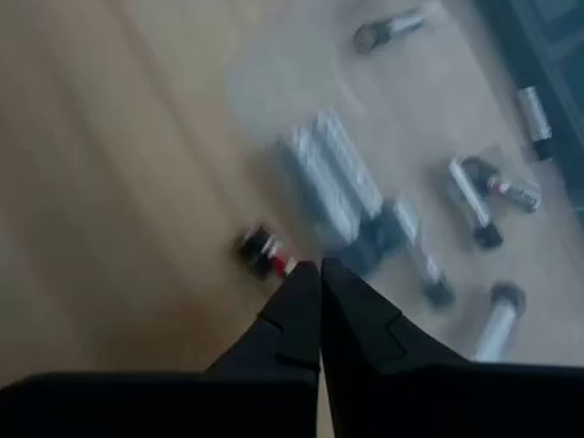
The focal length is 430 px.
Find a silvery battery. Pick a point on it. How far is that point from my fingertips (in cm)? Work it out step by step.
Where the fingertips would meet: pixel (310, 273), depth ≈ 10.9 cm
Silvery battery: pixel (334, 213), depth ≈ 12.4 cm
Forward = object depth - fingertip depth = 12.4 - 10.9 = 1.5 cm
Right of the fingertips ≈ 0.8 cm
Down from the fingertips ≈ -1.5 cm
Distance = √(forward² + right² + down²) = √(1.5² + 0.8² + (-1.5)²) = 2.3 cm
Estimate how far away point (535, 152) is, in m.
0.25
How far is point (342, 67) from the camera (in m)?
0.17
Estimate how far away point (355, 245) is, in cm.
12.7
